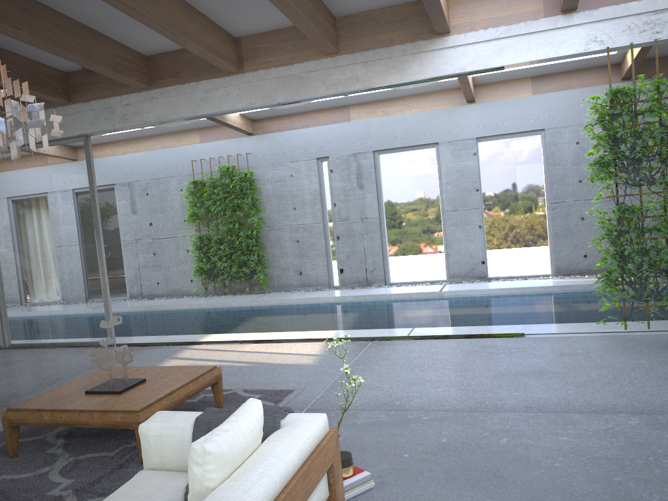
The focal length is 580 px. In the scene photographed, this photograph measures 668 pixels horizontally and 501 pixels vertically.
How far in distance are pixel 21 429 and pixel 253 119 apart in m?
7.85

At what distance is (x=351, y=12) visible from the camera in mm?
6036

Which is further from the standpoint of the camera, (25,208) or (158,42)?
(25,208)

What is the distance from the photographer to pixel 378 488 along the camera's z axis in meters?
3.03

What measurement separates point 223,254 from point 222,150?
2058 millimetres

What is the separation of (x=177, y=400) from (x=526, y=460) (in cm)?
228

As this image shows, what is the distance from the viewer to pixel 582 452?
3.22 m

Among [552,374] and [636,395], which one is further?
[552,374]

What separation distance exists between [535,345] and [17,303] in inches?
267

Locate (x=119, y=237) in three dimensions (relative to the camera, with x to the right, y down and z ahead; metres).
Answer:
(-4.61, -0.29, 12.41)

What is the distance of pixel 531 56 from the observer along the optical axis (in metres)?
5.62

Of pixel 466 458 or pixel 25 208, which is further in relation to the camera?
pixel 25 208

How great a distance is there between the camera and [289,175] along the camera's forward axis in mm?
11038

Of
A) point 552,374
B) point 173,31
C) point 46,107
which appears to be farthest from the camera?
point 46,107

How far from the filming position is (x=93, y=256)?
7.55m

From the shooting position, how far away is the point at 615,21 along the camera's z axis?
538 cm

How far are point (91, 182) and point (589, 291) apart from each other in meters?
7.13

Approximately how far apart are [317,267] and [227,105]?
4920 mm

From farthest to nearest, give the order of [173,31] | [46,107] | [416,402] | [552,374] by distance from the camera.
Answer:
1. [46,107]
2. [173,31]
3. [552,374]
4. [416,402]

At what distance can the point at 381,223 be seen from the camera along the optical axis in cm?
1062

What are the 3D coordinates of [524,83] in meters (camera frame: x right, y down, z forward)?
(3.21, -2.80, 9.73)

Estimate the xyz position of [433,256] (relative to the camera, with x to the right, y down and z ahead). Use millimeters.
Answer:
(1794, 100, 10432)

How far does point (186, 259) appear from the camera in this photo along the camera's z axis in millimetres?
11878
